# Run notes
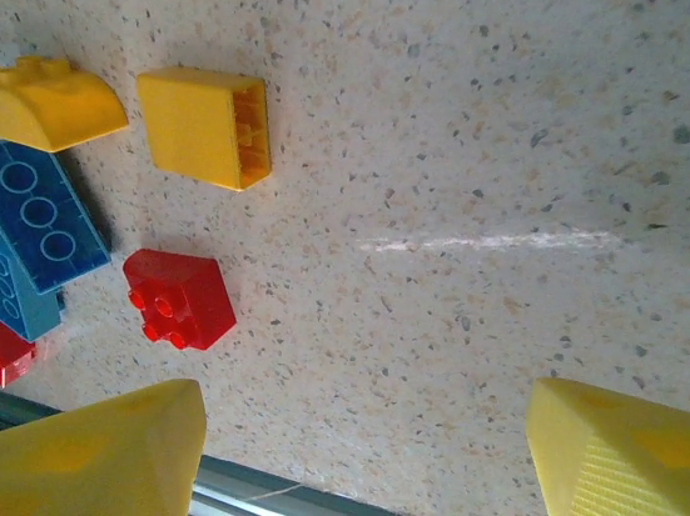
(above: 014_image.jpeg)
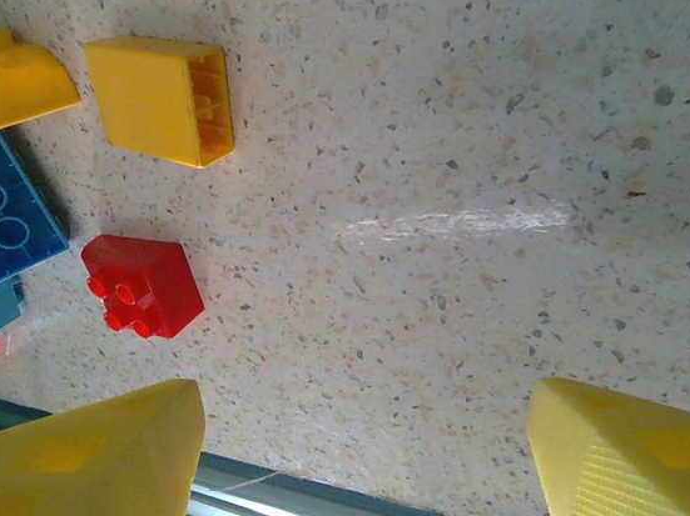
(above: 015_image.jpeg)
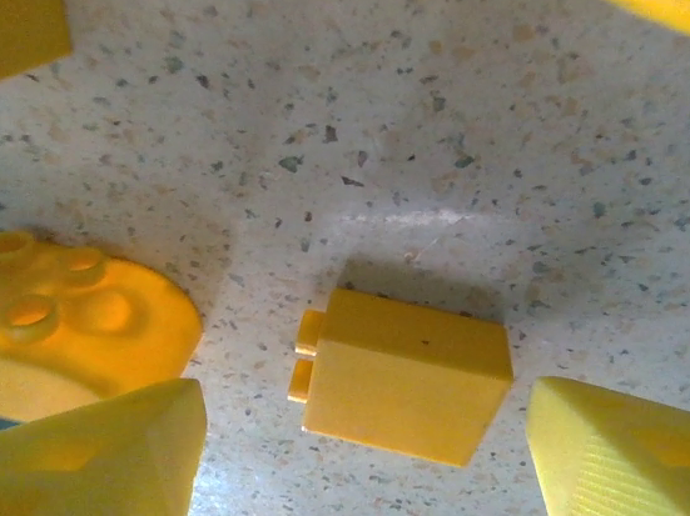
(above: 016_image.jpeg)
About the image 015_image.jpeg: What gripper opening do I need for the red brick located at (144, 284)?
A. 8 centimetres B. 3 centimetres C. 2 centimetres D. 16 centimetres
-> B
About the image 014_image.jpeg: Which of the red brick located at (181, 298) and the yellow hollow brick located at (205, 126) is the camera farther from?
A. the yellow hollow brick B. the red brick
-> B
